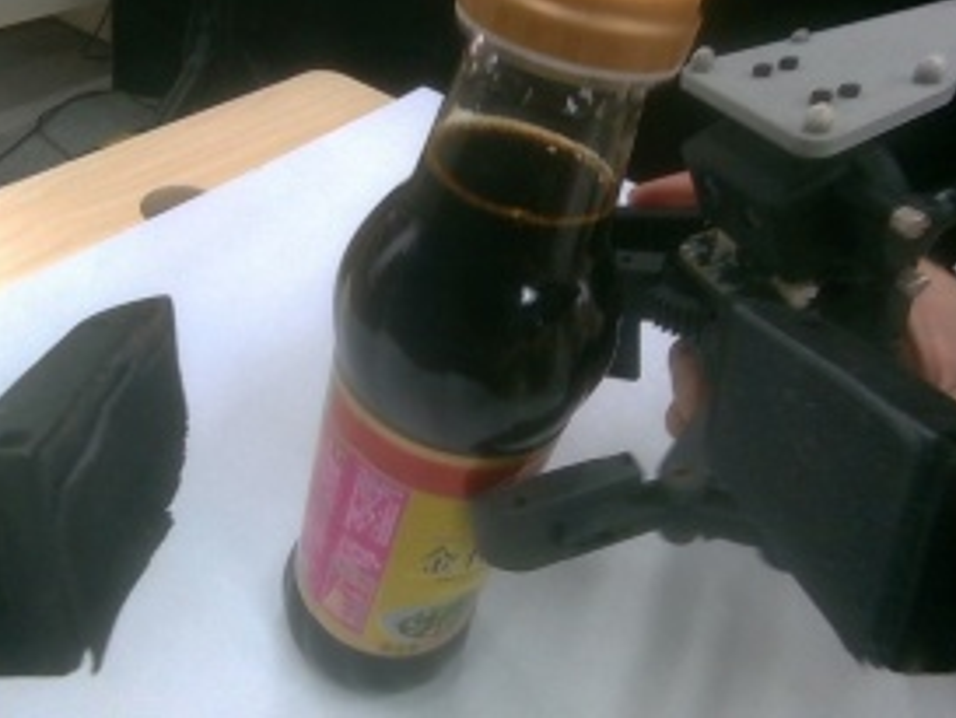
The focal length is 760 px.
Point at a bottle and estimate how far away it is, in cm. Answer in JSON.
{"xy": [478, 285], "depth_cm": 14.8}
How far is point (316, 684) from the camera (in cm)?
25.1
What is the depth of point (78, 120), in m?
1.755
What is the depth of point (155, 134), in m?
0.537
